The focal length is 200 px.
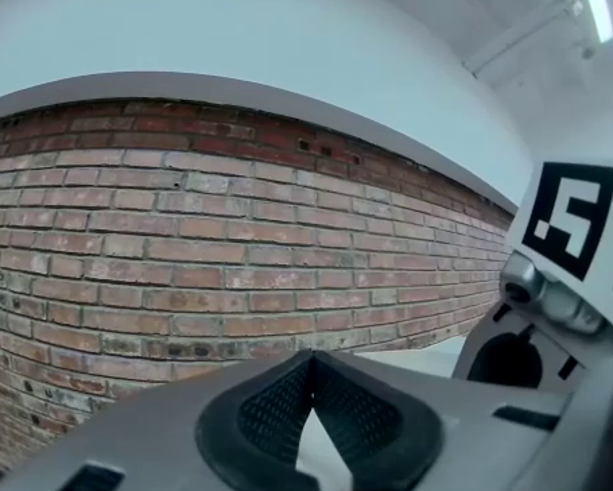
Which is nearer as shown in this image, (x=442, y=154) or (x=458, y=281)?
(x=442, y=154)

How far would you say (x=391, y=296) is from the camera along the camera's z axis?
0.656 metres

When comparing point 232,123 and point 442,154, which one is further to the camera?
point 442,154

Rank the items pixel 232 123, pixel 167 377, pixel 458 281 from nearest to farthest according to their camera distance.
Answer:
pixel 167 377 → pixel 232 123 → pixel 458 281

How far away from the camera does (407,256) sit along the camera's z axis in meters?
0.710

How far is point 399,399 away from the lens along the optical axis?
0.051 meters

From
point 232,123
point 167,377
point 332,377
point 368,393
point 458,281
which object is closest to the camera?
point 368,393

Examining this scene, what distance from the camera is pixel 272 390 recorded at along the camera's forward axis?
66 millimetres

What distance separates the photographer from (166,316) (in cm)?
41.7

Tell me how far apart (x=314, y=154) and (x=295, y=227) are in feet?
0.847

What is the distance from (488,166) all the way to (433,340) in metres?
1.004

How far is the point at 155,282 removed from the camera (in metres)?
0.419

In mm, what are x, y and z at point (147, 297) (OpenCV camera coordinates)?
(-379, 122, 407)

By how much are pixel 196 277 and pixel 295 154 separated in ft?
1.486

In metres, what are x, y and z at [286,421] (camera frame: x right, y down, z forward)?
(-0.009, 0.076, 0.071)

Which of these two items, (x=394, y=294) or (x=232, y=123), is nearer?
(x=232, y=123)

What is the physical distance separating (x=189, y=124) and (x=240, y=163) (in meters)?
0.202

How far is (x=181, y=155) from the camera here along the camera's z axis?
48.3 cm

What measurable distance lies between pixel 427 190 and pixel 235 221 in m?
0.808

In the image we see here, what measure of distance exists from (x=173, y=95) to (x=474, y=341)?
2.531 ft

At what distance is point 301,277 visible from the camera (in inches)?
21.63

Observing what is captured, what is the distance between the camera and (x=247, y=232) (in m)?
0.515

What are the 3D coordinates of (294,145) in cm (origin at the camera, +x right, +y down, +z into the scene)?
(-3.9, -31.8, 60.7)
